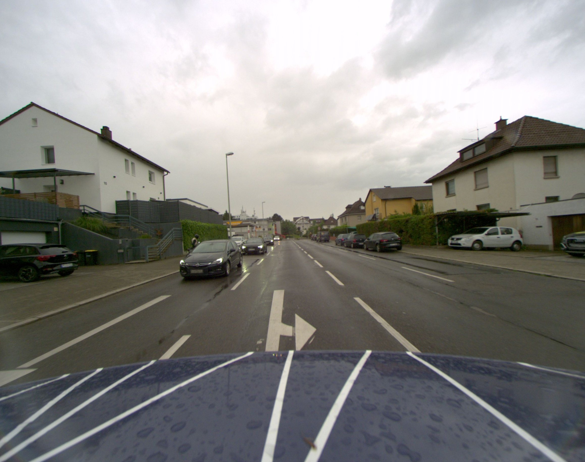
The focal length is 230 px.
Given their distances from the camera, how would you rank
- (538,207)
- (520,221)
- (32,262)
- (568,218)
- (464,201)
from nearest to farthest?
(32,262)
(568,218)
(538,207)
(520,221)
(464,201)

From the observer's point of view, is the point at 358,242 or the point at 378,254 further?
the point at 358,242

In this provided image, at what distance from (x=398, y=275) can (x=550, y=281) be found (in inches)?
163

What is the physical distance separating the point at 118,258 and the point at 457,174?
2793cm

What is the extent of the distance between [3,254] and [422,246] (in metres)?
22.4

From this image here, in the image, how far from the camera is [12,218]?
11753 mm

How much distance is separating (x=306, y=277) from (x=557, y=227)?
1673 cm

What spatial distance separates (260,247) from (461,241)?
13872 mm

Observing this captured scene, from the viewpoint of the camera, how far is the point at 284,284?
7.74m

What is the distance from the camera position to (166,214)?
20.0 metres

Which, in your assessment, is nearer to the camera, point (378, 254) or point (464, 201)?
point (378, 254)

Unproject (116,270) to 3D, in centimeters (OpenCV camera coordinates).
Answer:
(-921, 208, 1191)

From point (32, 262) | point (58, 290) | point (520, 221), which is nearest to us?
point (58, 290)

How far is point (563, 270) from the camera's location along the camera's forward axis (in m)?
7.78

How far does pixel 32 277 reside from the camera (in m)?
8.33

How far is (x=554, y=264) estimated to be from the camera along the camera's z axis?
8.75 meters

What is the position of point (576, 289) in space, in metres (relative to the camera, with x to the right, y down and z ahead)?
(7.40, 1.53, 5.98)

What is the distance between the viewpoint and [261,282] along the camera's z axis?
8150mm

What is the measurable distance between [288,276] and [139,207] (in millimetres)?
16005

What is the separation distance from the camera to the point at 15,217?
39.1 feet

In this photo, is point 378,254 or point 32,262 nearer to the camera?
point 32,262

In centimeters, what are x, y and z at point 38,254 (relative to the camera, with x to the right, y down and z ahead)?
(-957, 90, 860)

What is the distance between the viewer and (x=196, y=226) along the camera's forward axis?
21397mm
